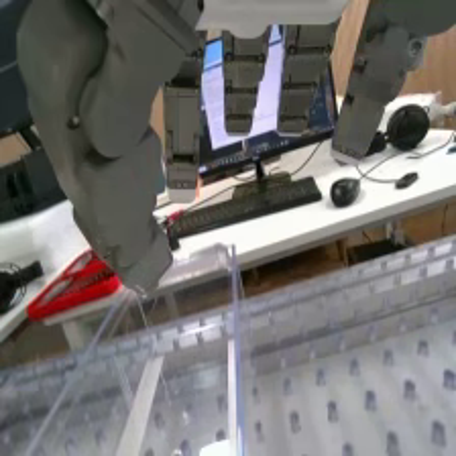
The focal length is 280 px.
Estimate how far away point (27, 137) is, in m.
1.057
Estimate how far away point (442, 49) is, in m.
2.235
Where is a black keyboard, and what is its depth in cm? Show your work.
Pixel: (275, 198)
Opposite edges: (170, 227), (315, 187)
Size in the image = sqrt((315 - 170)^2 + (227 - 187)^2) = 150 px
Real size ≈ 42.4 cm
Depth = focal length * real size / size in the image = 280 * 42.4 / 150 = 79.1 cm
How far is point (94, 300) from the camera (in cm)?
59.3
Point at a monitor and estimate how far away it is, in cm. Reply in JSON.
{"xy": [220, 153], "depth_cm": 92.9}
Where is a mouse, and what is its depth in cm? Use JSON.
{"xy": [345, 192], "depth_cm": 63.2}
